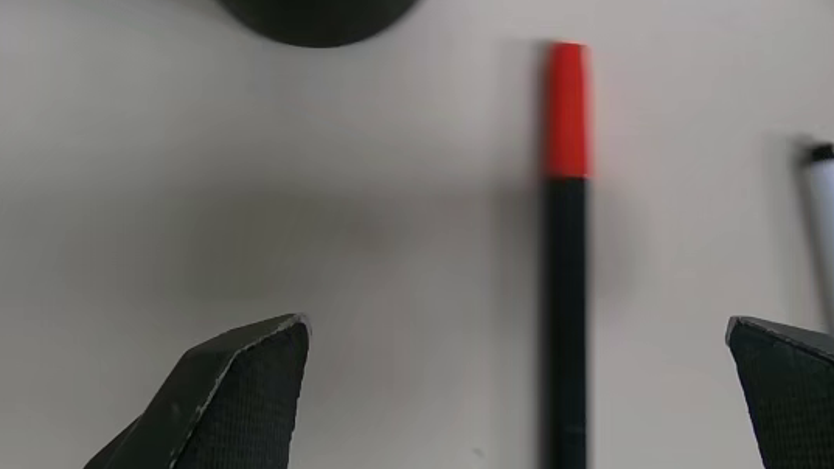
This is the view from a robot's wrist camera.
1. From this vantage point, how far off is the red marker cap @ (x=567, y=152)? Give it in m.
0.154 m
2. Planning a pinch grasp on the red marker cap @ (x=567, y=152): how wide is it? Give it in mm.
10 mm
